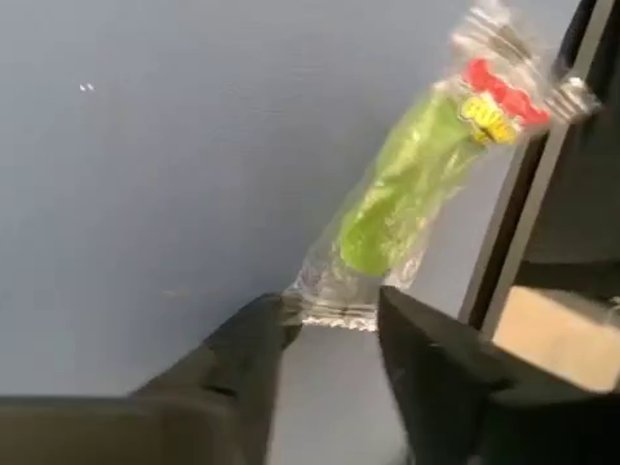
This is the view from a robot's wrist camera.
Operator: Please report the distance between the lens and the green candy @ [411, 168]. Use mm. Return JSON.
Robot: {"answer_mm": 101}
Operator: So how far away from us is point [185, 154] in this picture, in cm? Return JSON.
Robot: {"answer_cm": 8.4}
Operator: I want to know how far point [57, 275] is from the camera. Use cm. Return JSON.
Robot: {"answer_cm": 8.1}
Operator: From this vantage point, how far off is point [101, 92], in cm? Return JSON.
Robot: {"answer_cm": 7.5}
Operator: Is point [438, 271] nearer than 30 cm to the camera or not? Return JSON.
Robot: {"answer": true}
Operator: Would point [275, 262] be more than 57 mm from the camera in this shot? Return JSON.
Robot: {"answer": true}
